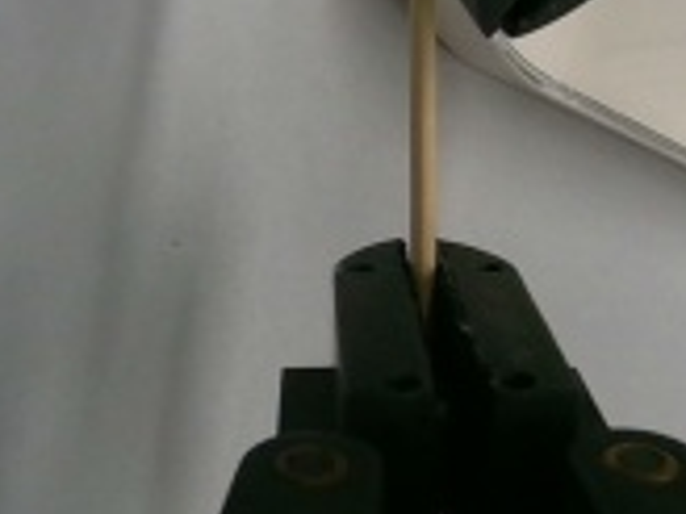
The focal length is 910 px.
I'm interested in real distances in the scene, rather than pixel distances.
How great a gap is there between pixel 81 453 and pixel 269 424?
0.097 ft

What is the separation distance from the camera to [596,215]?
0.19m

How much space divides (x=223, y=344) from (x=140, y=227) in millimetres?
21

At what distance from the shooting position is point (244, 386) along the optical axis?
0.13 meters

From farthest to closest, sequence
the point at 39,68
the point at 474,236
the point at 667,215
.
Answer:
the point at 667,215, the point at 474,236, the point at 39,68

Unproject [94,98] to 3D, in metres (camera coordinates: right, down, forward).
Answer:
(-0.032, -0.020, 0.117)

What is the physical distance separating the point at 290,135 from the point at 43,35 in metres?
0.04

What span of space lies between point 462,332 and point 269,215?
0.197ft

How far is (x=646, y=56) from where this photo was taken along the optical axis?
0.19 meters

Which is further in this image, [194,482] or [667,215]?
[667,215]

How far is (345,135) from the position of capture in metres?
0.14

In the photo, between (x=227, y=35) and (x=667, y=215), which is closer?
(x=227, y=35)

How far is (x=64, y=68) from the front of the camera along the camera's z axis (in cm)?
11.4

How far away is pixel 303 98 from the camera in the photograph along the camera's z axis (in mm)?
139

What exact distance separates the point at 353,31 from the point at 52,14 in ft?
0.16

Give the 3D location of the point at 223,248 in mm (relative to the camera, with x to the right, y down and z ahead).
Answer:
(-17, -1, 130)

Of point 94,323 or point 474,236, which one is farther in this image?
point 474,236

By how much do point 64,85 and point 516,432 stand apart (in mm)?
74

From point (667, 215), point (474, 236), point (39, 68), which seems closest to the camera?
point (39, 68)

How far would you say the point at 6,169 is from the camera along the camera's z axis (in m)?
0.11

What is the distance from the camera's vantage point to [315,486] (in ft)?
0.21

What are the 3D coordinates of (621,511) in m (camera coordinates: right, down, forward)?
(0.019, 0.017, 0.062)

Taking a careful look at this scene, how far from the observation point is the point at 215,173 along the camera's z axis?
5.06 inches
